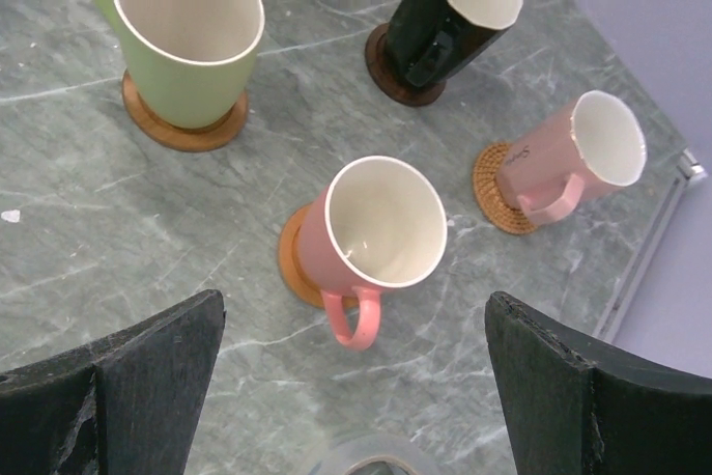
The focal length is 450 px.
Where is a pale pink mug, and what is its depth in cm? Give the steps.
Pixel: (577, 158)
Opposite edges: (549, 117), (590, 200)
Size in pixels = sqrt((590 - 549)**2 + (200 - 117)**2) = 93 px
Real size ~ 7.6 cm
Distance = focal length * real size / size in pixels = 450 * 7.6 / 93 = 36.8 cm
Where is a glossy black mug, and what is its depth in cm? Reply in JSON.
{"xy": [444, 30], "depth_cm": 34.1}
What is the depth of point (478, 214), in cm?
44.0
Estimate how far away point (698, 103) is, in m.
0.581
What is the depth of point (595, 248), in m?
0.496
